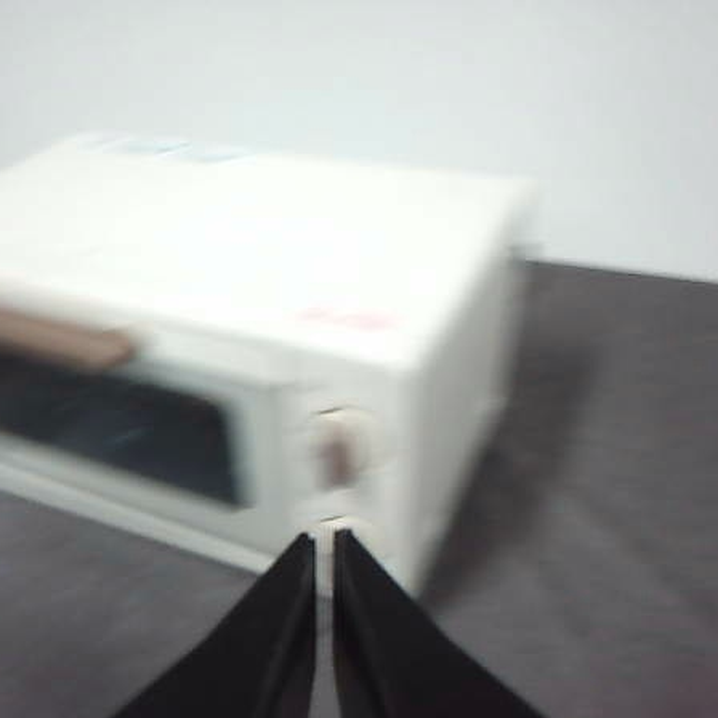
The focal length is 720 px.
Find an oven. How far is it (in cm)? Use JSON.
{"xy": [196, 353], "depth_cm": 36.3}
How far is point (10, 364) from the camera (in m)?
0.48
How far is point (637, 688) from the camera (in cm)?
39.9
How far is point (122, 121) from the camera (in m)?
0.84
